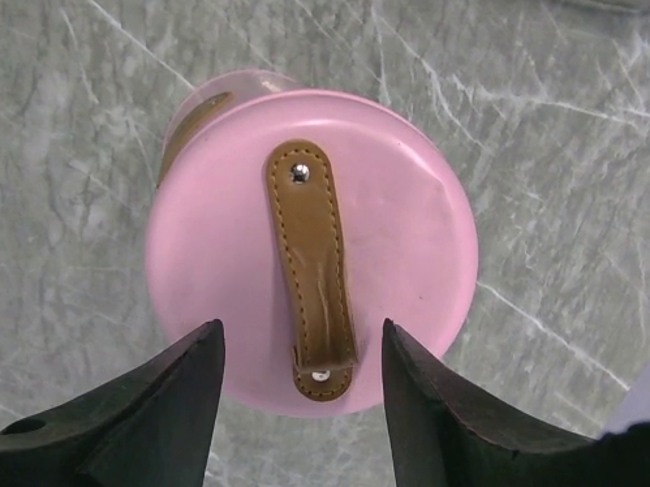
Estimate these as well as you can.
Question: Give the depth of point (x=474, y=270) relative to the camera.
Answer: 16.6 cm

Question: Looking at this photo, what's the depth of point (x=97, y=434)?
Answer: 6.9 cm

Question: How far into the scene is point (x=48, y=5), counting from the camera?
Answer: 25.4 cm

Question: Work out whether point (x=491, y=106) or point (x=235, y=61) is the more distant one.
Answer: Point (x=491, y=106)

Question: If you measured straight from point (x=474, y=270) to point (x=235, y=61) with a ruler, what would you get?
Answer: 19.0 cm

Question: How distant is point (x=48, y=5) from point (x=491, y=106)?
Answer: 26.1 cm

Question: Which of point (x=619, y=179) or point (x=347, y=362) is the shorter distance from the camera?
Answer: Point (x=347, y=362)

